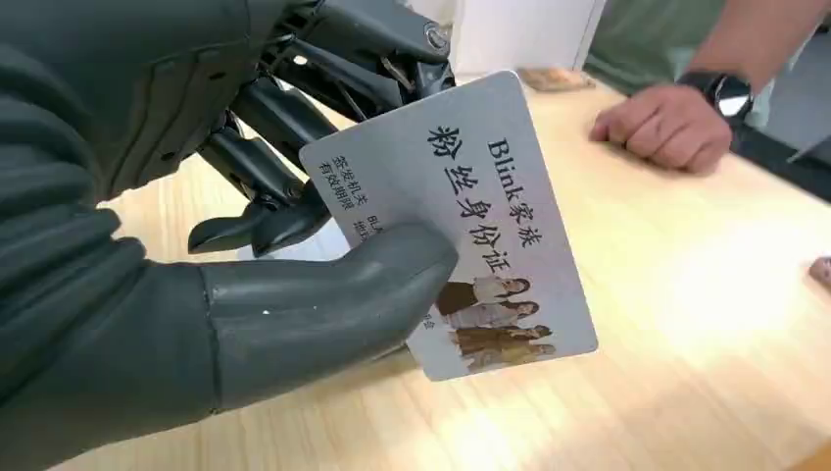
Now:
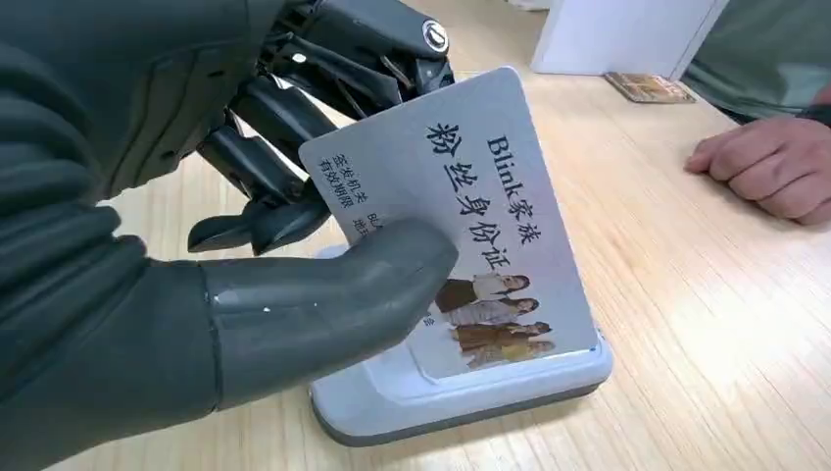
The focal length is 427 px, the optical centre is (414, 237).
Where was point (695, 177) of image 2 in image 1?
[598, 144]
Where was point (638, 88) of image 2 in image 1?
[544, 79]
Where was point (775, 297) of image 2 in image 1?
[668, 230]
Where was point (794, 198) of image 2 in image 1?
[676, 149]
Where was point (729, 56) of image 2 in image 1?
[625, 48]
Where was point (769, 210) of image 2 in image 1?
[660, 163]
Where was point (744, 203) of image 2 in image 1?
[640, 161]
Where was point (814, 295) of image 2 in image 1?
[701, 226]
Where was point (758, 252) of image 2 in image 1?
[654, 198]
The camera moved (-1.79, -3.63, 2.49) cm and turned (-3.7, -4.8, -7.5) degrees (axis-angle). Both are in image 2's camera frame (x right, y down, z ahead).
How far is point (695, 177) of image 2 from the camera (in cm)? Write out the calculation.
Match in image 1: (598, 144)
Lens distortion: small
Without the rotation = (598, 144) rotated by (3.7, 4.8, 7.5) degrees = (658, 139)
Disparity in y = 139 − 177 = -38 px
Pixels from centre = 139 − 237 = -98 px
Depth = (focal length × move down − pixels from centre × move ahead) ÷ disparity = (427 × (-3.63) − (-98) × 2.49) ÷ (-38) = (-1550.01 − (-244.02)) ÷ (-38) = -1305.99 ÷ (-38) = 34.4 cm
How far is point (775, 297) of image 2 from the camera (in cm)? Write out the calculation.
Match in image 1: (668, 230)
Lens distortion: small
Without the rotation = (668, 230) rotated by (3.7, 4.8, 7.5) degrees = (720, 239)
Disparity in y = 239 − 297 = -58 px
Pixels from centre = 239 − 237 = 2 px
Depth = (focal length × move down − pixels from centre × move ahead) ÷ disparity = (427 × (-3.63) − 2 × 2.49) ÷ (-58) = (-1550.01 − 4.98) ÷ (-58) = -1554.99 ÷ (-58) = 26.8 cm
